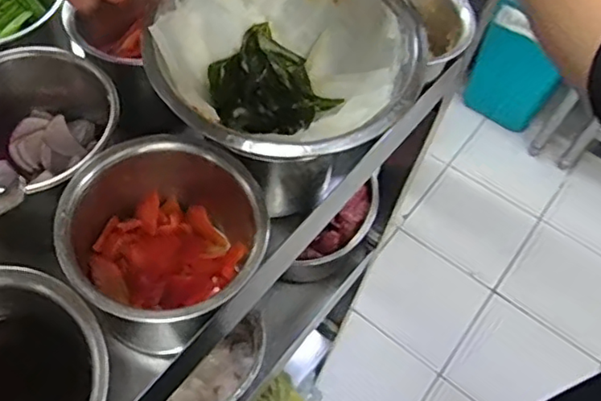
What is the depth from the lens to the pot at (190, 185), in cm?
37.0
